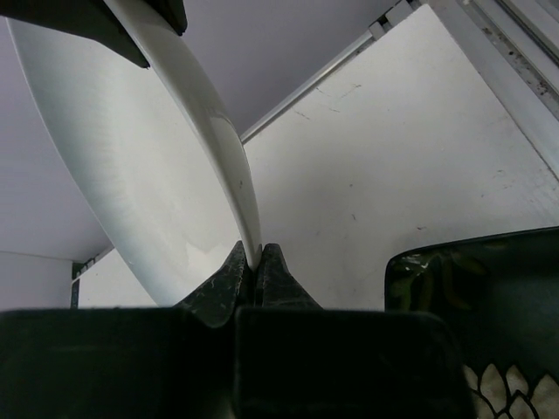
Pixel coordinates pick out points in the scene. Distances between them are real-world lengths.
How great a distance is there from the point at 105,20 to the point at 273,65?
0.315 m

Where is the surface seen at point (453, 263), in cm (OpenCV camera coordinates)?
(11.5, 3.2, 21.6)

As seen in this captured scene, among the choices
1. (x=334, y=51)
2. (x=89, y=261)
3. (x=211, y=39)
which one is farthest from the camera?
(x=89, y=261)

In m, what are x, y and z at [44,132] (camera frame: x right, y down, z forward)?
(-0.263, -0.093, 0.390)

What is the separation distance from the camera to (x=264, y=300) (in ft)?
0.275

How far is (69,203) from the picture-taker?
51.1 centimetres

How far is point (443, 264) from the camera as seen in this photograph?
219mm

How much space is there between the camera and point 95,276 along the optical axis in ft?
1.888

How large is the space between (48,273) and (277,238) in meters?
0.514

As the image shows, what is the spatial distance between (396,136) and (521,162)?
0.090m

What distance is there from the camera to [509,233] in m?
0.200

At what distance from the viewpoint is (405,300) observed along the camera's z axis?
225mm

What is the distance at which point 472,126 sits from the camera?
9.57 inches

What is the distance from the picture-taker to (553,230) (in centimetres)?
18.6

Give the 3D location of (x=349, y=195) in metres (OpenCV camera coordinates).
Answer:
(0.066, -0.014, 0.295)

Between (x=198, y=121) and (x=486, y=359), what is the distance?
206mm

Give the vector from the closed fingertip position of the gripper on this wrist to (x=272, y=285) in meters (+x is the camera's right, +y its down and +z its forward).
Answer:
(0.005, 0.003, -0.055)

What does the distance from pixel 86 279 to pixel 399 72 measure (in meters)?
0.584

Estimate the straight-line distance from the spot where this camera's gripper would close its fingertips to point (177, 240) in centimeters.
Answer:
9.1

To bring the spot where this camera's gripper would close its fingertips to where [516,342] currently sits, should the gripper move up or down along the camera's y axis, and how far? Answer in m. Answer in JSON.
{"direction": "down", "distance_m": 0.056}

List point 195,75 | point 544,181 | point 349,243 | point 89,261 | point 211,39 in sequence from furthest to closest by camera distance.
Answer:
point 89,261 → point 211,39 → point 349,243 → point 544,181 → point 195,75

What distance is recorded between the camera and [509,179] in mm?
221

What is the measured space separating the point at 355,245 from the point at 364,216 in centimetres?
2.5

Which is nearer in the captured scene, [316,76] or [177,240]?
[177,240]

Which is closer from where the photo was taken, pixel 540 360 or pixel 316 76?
pixel 540 360

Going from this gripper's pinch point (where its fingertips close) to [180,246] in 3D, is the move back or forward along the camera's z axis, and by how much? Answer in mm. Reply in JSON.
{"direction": "forward", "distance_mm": 72}

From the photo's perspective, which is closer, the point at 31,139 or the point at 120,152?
the point at 120,152
